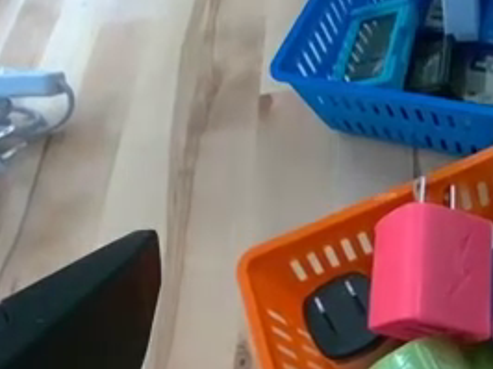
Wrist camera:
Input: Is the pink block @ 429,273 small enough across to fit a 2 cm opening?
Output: No
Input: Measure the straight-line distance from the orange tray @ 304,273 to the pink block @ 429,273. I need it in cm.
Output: 6.2 cm
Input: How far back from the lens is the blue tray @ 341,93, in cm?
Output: 27.2 cm
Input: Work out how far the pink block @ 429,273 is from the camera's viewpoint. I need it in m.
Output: 0.184 m
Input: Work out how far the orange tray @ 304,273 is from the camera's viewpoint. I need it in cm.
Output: 23.2 cm
